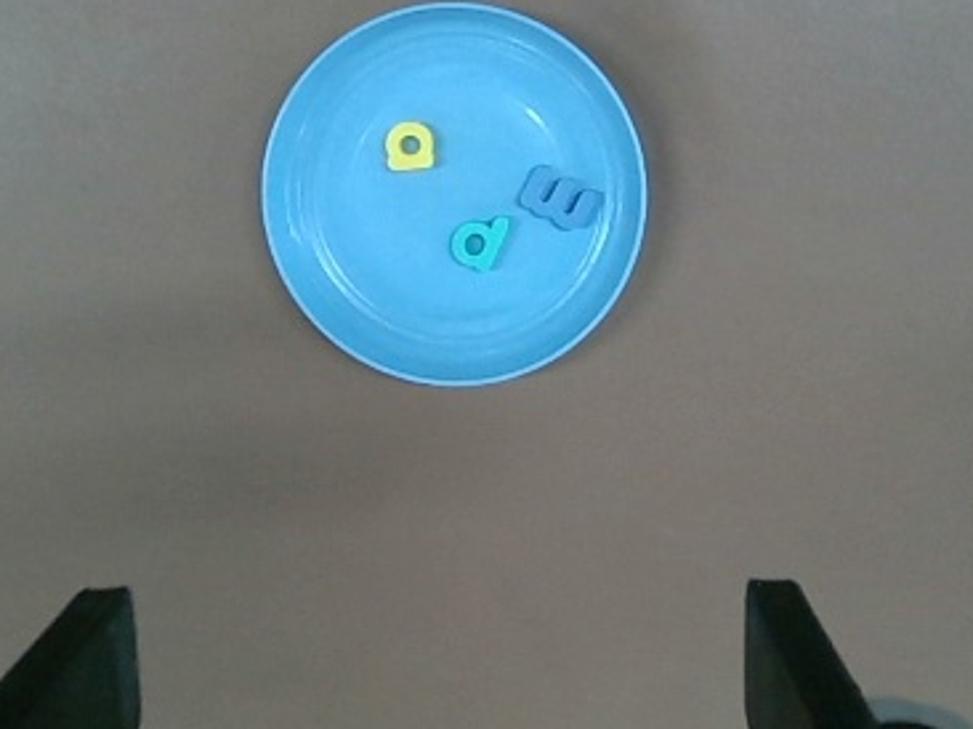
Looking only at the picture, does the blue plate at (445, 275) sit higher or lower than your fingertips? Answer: higher
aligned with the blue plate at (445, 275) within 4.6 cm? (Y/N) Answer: Y
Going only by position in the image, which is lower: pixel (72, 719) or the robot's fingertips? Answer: pixel (72, 719)
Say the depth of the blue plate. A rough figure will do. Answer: around 55 cm
